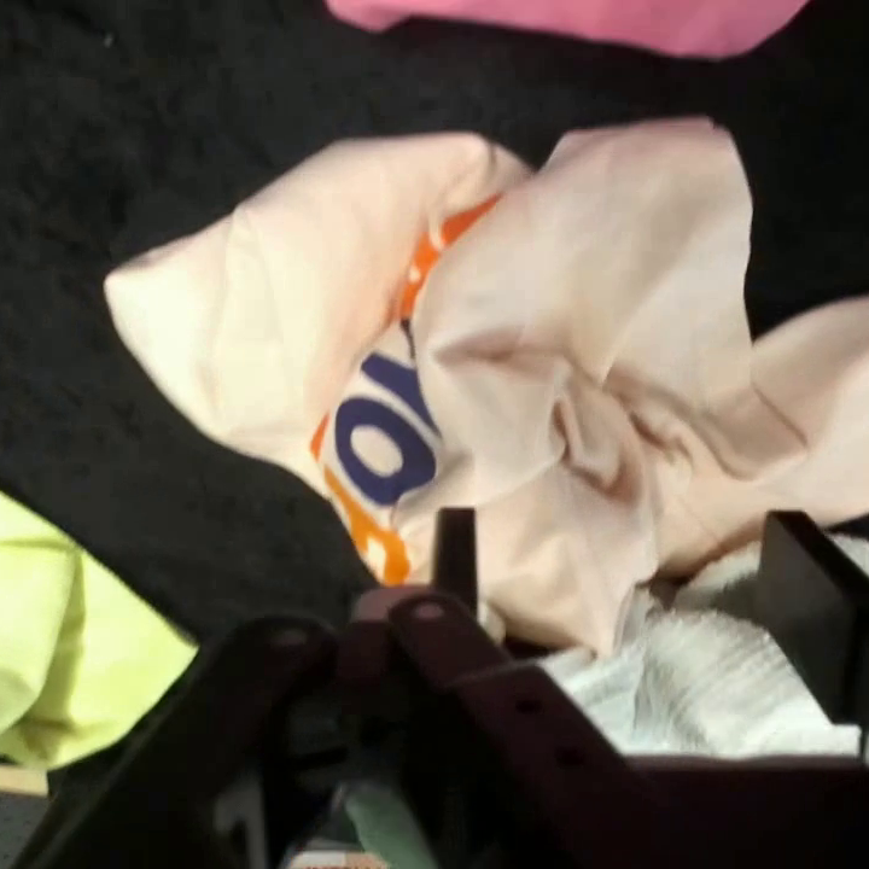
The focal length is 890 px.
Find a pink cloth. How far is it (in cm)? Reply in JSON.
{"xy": [460, 351], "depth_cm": 25.5}
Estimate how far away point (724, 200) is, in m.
0.273
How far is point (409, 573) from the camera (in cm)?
28.0
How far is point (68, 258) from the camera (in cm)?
33.6
